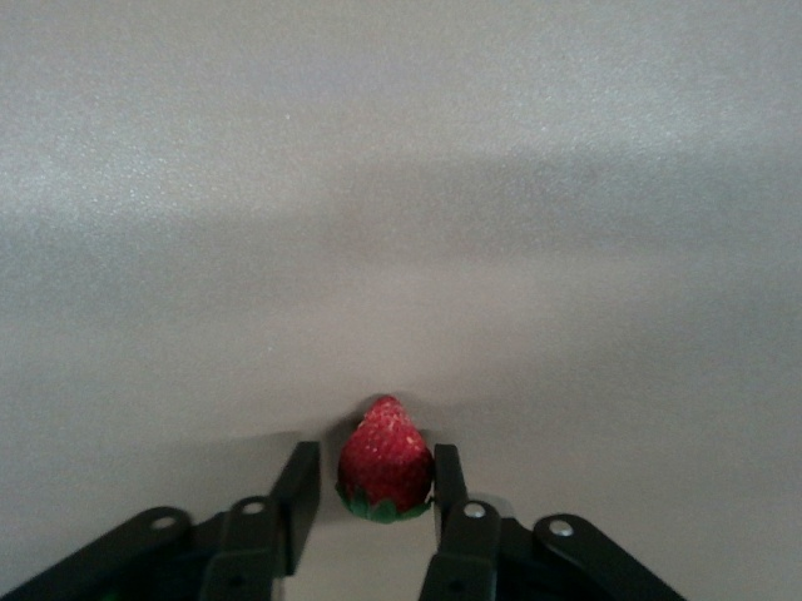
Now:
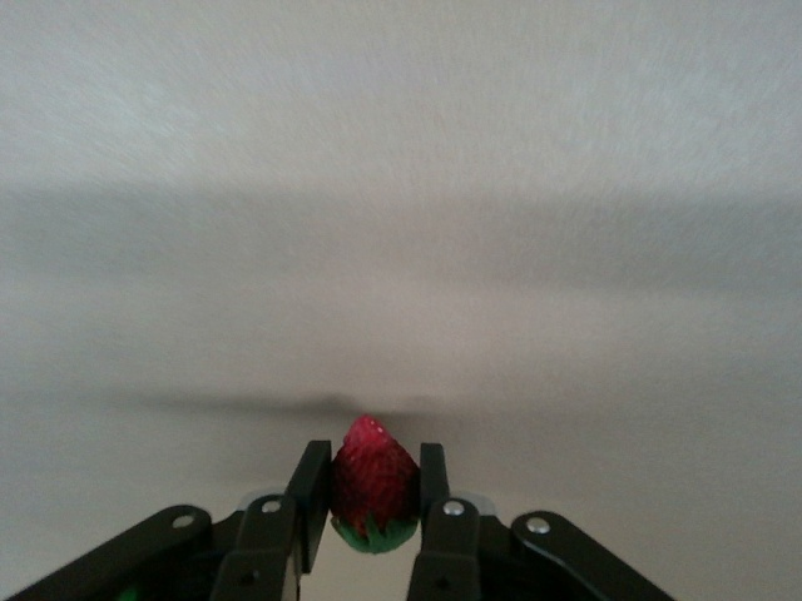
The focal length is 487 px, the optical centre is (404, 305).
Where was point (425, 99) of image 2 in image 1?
[262, 376]
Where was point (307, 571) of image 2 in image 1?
on the gripper
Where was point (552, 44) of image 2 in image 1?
[371, 316]
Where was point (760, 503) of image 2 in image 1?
out of view
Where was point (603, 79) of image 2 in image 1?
[424, 338]
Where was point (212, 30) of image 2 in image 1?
[41, 342]
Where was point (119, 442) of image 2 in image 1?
out of view
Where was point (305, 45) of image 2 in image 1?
[137, 344]
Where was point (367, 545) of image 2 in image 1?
moved
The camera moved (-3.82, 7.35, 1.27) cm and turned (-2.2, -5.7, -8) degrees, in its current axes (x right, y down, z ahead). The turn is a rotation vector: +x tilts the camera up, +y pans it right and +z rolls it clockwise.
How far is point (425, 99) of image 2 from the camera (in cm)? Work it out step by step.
In image 1: (262, 376)
Lens distortion: small
Corrected for the turn = (262, 376) rotated by (2.2, 5.7, 8) degrees = (307, 339)
Disparity in y = 339 - 99 = 240 px
Pixels from centre = 339 - 305 = 34 px
Depth = (focal length · move down - pixels from centre · move ahead) / disparity = (487 · 7.35 - 34 · 1.27) / 240 = (3579.45 - 43.18) / 240 = 3536.27 / 240 = 14.7 cm
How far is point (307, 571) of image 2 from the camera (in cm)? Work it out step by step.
In image 1: it moves with the camera, so can't triangulate
Depth ≈ 12.7 cm
